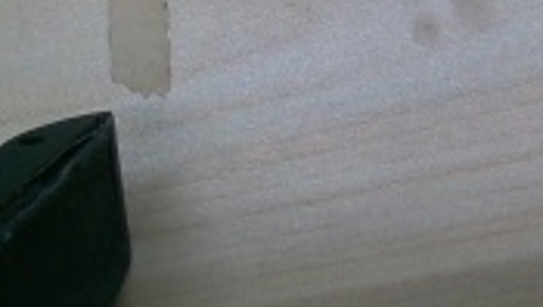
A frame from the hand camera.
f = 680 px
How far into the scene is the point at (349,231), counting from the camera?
about 9.9 centimetres
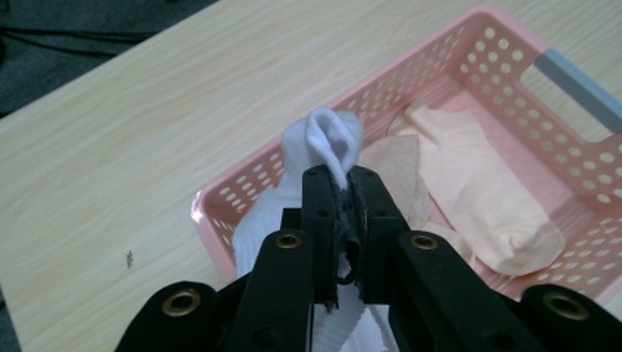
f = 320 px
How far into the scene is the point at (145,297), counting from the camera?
about 28.4 centimetres
